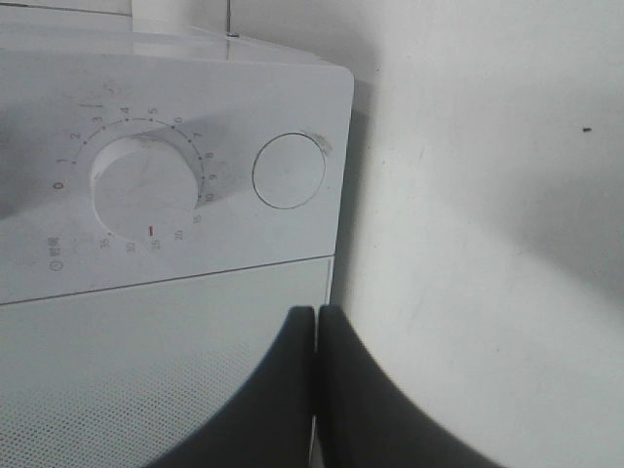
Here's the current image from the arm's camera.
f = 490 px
Which is farther out, the point at (599,58) or the point at (52,331)? point at (52,331)
Is the round button at pixel (288,171) more than 10 cm from where the picture was taken? Yes.
Does the point at (483,178) appear deeper in the image than the point at (426,397)? No.
